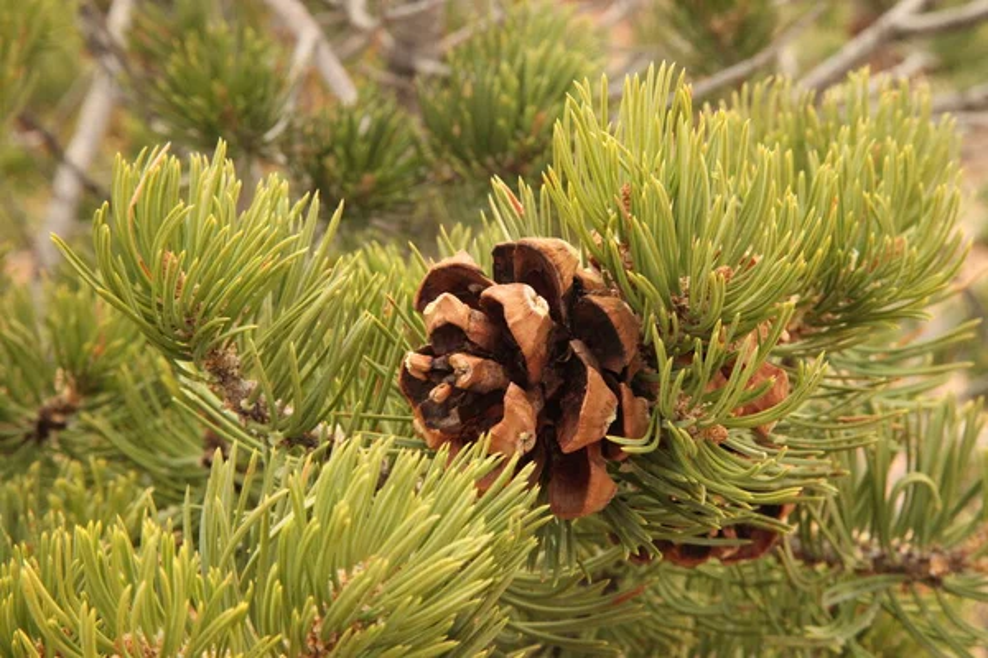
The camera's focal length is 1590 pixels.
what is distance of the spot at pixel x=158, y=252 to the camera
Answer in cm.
29.8
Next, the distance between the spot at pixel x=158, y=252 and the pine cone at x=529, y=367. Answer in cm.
7.3
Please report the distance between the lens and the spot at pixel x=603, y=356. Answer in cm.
30.6
